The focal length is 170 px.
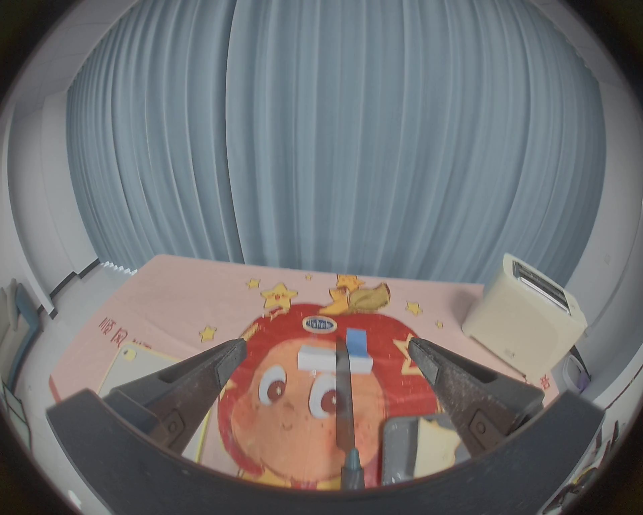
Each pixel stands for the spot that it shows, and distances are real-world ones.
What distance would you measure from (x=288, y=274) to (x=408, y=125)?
2.581ft

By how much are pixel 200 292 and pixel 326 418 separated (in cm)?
38.2

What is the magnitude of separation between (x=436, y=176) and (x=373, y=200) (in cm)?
33.1

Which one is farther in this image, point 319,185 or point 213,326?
point 319,185

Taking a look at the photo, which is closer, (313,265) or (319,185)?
(319,185)

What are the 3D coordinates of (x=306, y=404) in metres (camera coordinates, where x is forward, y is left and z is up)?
(0.202, 0.020, -0.209)

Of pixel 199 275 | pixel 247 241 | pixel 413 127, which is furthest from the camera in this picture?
pixel 247 241

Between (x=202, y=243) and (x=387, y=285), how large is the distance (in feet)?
3.985

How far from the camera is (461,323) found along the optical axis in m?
0.312

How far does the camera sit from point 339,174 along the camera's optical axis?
0.766m

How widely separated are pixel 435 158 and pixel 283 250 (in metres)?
0.940

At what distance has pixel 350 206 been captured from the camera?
0.843 meters

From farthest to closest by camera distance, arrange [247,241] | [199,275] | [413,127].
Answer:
[247,241] > [413,127] > [199,275]

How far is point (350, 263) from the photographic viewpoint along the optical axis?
103.3 centimetres

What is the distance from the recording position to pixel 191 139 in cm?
69.9

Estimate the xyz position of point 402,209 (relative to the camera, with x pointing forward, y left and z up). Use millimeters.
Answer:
(817, -408, 241)

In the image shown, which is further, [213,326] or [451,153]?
[451,153]

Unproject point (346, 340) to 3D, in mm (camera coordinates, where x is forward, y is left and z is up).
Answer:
(295, -45, -151)

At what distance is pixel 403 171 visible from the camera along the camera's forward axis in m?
0.712

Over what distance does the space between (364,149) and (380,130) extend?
0.109 m

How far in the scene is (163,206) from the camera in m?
0.977

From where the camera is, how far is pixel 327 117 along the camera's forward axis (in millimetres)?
631

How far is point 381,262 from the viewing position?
99.7cm
